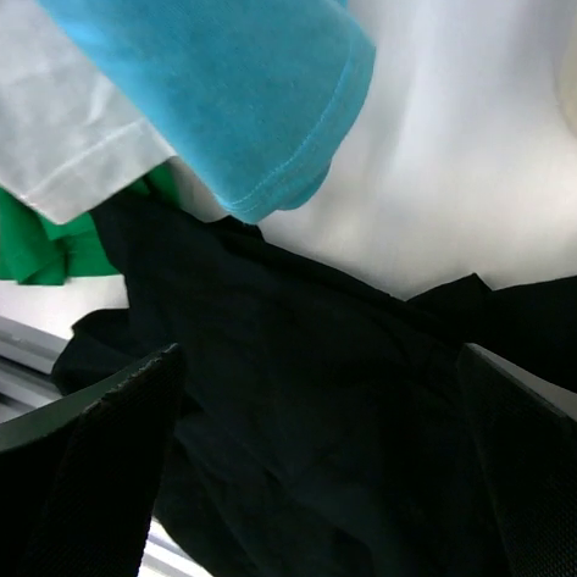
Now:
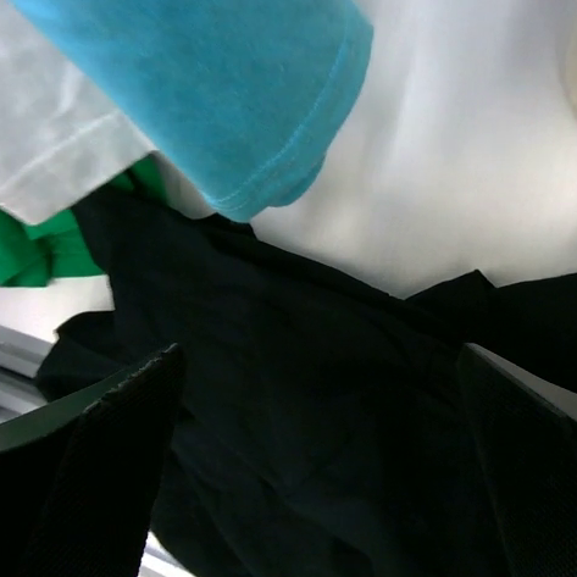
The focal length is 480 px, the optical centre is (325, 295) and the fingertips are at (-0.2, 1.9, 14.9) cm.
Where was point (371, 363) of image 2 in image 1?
[373, 360]
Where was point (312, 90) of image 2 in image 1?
[319, 104]
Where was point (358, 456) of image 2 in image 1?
[359, 447]
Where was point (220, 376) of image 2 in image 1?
[229, 371]
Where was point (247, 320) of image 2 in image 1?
[256, 318]
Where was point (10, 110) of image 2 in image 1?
[45, 118]
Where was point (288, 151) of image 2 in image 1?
[296, 159]
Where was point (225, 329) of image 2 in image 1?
[234, 327]
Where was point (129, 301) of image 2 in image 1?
[144, 300]
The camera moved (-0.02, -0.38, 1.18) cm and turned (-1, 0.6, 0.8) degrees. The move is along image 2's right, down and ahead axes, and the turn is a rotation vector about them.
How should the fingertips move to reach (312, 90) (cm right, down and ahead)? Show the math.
Same point in image 1: (319, 104)
Lens distortion: small
Corrected for the turn = (319, 104) rotated by (1, -0.6, -0.8) degrees = (311, 94)
Parallax in y = 94 - 90 = 4 px, too small to triangulate
Estimated depth ≈ 13.1 cm
Right of the camera = (x - centre x) · depth / focal length = (312 - 325) · 13.1 / 480 = -0.4 cm
Down from the camera = (y - centre y) · depth / focal length = (90 - 295) · 13.1 / 480 = -5.6 cm
Offset = (right, down, depth) - fingertips = (-0.4, -5.6, 13.1) - (-0.2, 1.9, 14.9) = (-0.2, -7.5, -1.8) cm
Would the fingertips close on that exact spot? no
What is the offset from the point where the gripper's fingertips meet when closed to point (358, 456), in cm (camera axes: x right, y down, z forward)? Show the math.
Same point in image 1: (359, 447)
Lens distortion: small
Corrected for the turn = (359, 447) rotated by (1, -0.6, -0.8) degrees = (356, 437)
Parallax in y = 437 - 456 = -19 px
Pixels from centre = 437 - 295 = 142 px
Depth = (focal length · move down - pixels from centre · move ahead) / parallax = (480 · (-0.38) - 142 · 1.18) / (-19) = (-182.4 - 167.56) / (-19) = -349.96 / (-19) = 18.4 cm
Right of the camera = (x - centre x) · depth / focal length = (358 - 325) · 18.4 / 480 = 1.3 cm
Down from the camera = (y - centre y) · depth / focal length = (456 - 295) · 18.4 / 480 = 6.2 cm
Offset = (right, down, depth) - fingertips = (1.3, 6.2, 18.4) - (-0.2, 1.9, 14.9) = (1.5, 4.3, 3.5) cm
Would the fingertips close on that exact spot? no
